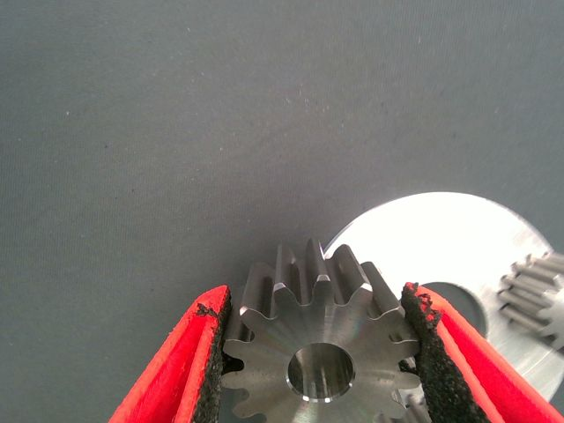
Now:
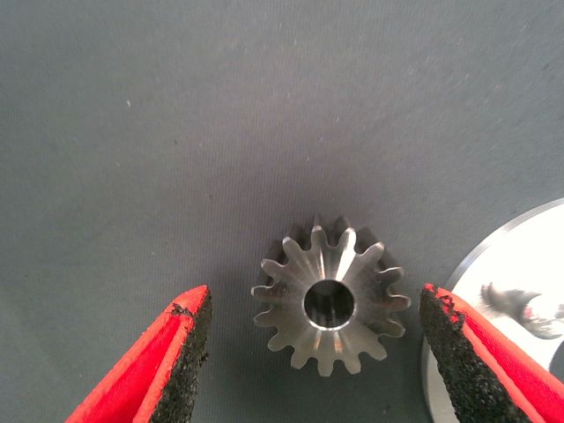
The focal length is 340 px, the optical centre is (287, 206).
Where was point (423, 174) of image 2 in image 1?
[297, 177]
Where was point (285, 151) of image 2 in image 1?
[193, 156]
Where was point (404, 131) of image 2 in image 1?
[283, 145]
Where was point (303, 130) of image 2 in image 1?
[207, 141]
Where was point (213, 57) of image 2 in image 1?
[139, 82]
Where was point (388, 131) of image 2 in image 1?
[271, 145]
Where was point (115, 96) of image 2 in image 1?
[56, 107]
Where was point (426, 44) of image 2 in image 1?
[299, 82]
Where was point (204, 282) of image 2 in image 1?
[124, 261]
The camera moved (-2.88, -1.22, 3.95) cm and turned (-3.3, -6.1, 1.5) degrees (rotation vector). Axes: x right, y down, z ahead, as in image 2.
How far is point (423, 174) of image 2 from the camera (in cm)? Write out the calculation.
Same point in image 1: (297, 177)
Lens distortion: small
Corrected for the turn = (297, 177) rotated by (3.3, 6.1, -1.5) degrees = (333, 156)
Disparity in x = 333 − 423 = -90 px
Pixels from centre = 333 − 287 = 46 px
Depth = (focal length × move right − pixels from centre × move ahead) ÷ disparity = (340 × (-2.88) − 46 × 3.95) ÷ (-90) = (-979.2 − 181.7) ÷ (-90) = -1160.9 ÷ (-90) = 12.9 cm
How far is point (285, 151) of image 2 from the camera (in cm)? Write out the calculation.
Same point in image 1: (193, 156)
Lens distortion: small
Corrected for the turn = (193, 156) rotated by (3.3, 6.1, -1.5) degrees = (229, 139)
Disparity in x = 229 − 285 = -56 px
Pixels from centre = 229 − 287 = -58 px
Depth = (focal length × move right − pixels from centre × move ahead) ÷ disparity = (340 × (-2.88) − (-58) × 3.95) ÷ (-56) = (-979.2 − (-229.1)) ÷ (-56) = -750.1 ÷ (-56) = 13.4 cm
